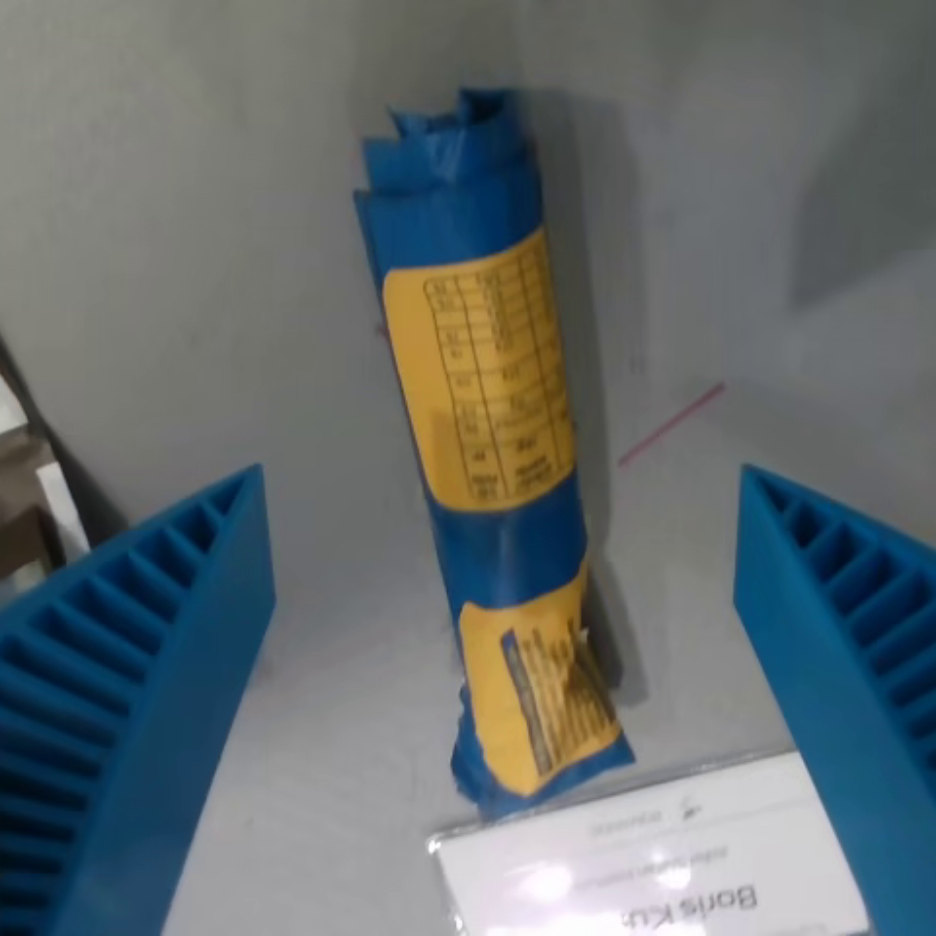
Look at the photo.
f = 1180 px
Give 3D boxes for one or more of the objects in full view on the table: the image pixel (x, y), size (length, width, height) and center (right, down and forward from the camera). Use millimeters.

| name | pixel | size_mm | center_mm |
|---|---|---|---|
| blue yellow wrapper roll | [451, 207] | [149, 36, 33] | [6, 2, 246] |

